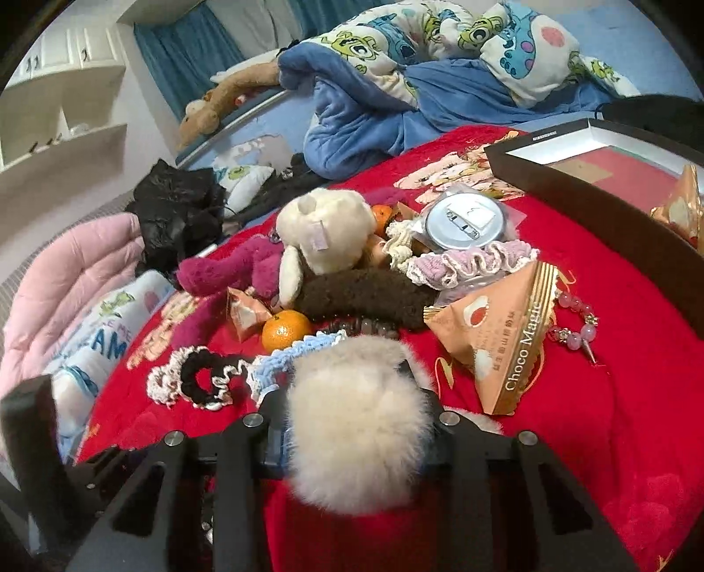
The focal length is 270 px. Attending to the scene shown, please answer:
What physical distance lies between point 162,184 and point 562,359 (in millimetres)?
1410

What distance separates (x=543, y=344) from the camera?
104 millimetres

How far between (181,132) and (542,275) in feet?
5.703

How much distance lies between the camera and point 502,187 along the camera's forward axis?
0.251m

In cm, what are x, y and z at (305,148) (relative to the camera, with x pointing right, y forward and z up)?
(-15.2, 80.1, 50.5)

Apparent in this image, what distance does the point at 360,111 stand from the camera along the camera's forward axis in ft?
2.249

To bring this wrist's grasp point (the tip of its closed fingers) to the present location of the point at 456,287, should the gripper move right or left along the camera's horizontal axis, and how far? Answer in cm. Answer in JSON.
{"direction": "right", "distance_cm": 5.1}

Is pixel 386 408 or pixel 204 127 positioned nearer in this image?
pixel 386 408

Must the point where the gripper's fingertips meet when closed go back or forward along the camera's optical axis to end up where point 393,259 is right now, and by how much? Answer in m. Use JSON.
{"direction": "forward", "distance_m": 0.045}

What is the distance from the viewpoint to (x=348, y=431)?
0.204 ft

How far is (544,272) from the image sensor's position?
0.259 ft

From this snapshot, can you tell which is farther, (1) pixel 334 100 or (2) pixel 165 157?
(2) pixel 165 157

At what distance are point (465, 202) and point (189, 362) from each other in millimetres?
235

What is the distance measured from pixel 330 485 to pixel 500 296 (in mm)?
83

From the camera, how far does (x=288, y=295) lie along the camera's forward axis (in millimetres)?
205

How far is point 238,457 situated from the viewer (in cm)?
6.0

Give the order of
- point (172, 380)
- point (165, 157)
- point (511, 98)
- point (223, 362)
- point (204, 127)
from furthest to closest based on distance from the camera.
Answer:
point (165, 157) → point (204, 127) → point (511, 98) → point (172, 380) → point (223, 362)

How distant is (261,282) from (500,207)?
8.15 inches

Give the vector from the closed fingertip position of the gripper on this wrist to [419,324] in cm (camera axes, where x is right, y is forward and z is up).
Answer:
(3.8, 2.1, 2.2)

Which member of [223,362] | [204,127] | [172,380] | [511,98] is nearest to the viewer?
[223,362]

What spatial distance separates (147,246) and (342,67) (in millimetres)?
902

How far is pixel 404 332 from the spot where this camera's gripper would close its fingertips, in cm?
4.7

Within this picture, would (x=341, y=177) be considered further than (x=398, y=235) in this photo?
Yes

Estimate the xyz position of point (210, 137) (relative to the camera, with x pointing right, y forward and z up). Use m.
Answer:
(-0.712, 1.067, 0.818)

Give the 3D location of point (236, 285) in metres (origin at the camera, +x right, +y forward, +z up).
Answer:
(-0.116, 0.261, 0.014)

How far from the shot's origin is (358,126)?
703 mm

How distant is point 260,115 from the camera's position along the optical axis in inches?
40.65
